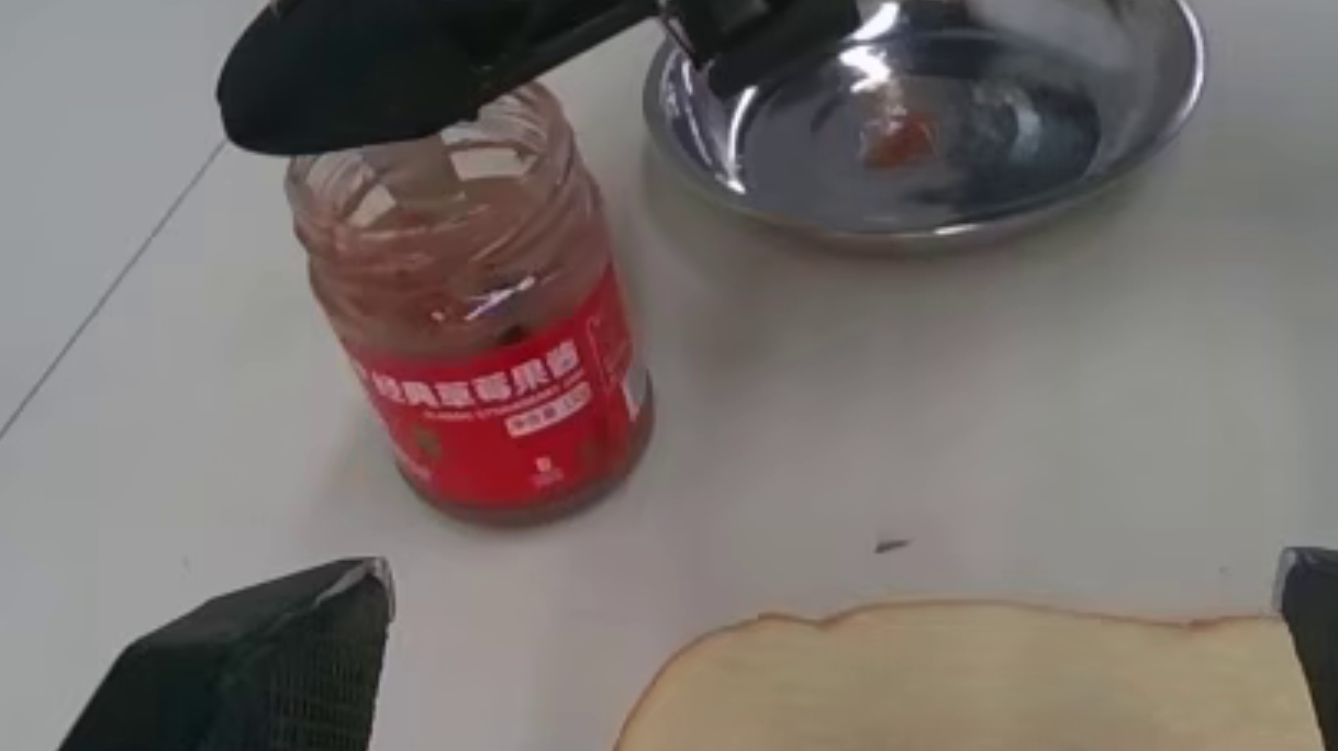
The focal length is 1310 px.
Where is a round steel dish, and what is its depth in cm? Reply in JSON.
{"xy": [1006, 93], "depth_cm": 34.8}
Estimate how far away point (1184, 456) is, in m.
0.273
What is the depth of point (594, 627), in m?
0.275
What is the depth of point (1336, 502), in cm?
25.9
